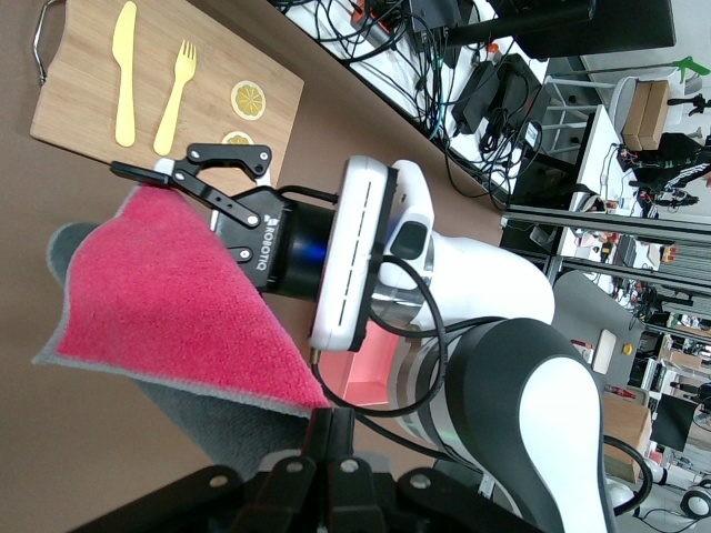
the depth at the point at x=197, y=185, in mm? 278 mm
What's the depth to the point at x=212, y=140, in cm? 65.3 cm
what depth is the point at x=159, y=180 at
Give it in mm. 274 mm
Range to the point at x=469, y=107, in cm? 111.6 cm
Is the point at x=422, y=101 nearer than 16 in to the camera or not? no
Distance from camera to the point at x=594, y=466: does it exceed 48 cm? no
